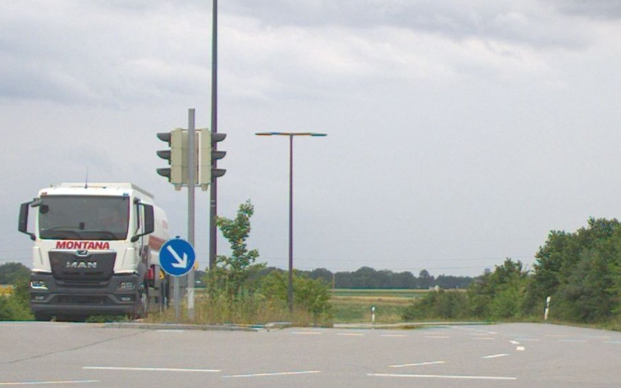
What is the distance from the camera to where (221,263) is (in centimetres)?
4000

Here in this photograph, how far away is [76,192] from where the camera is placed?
52.7 metres

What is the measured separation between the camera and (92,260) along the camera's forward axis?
171ft

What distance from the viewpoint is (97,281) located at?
52.4 m

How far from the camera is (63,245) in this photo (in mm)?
52394

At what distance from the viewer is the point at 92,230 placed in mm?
52541

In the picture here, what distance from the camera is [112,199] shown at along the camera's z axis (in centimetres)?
5413

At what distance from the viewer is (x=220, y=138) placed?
40309 mm
